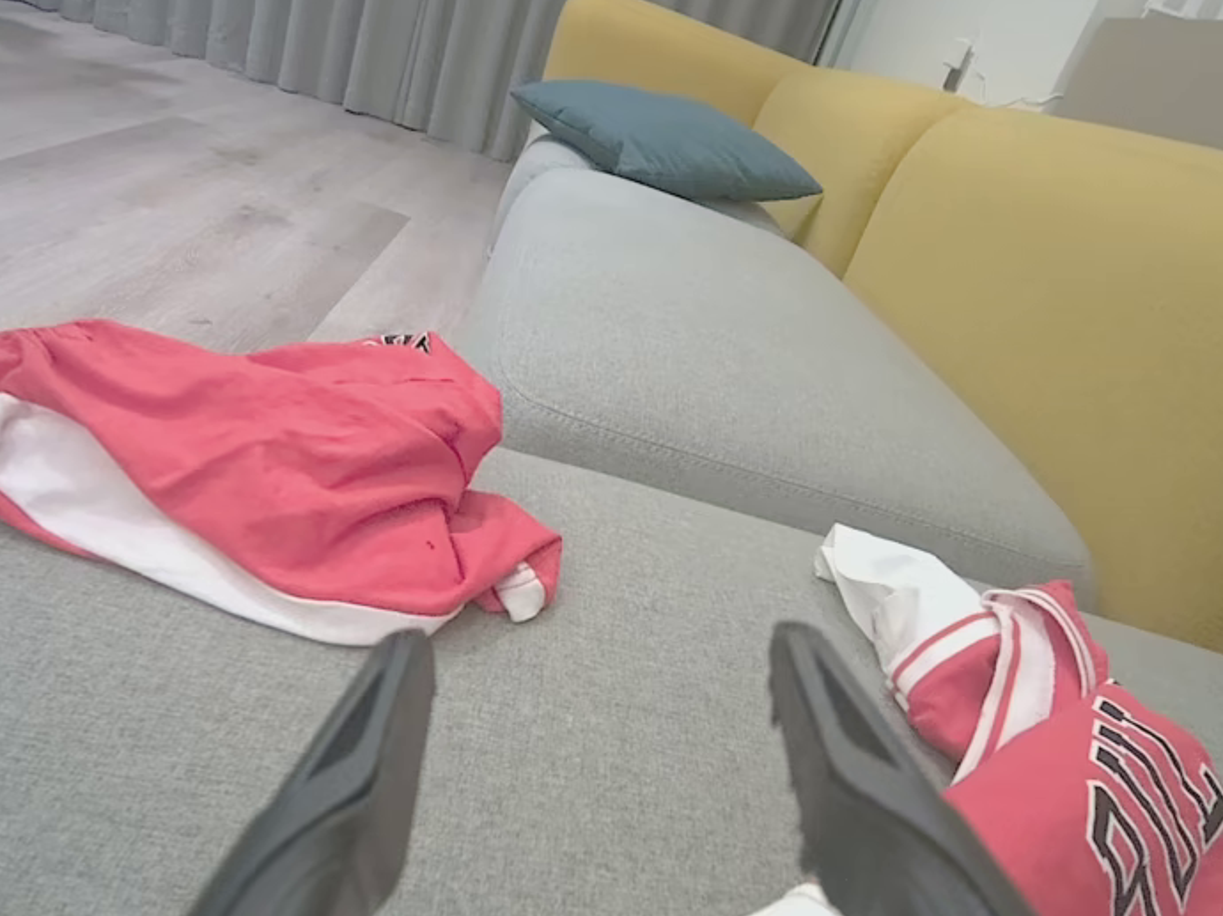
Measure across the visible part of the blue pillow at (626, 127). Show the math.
Real size ≈ 64.3 cm
Endpoints: (513, 90), (817, 191)
Size in the image = √((817 - 513)² + (191 - 90)²) = 320 px
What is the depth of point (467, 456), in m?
0.32
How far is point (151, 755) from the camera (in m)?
0.22
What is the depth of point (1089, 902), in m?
0.23
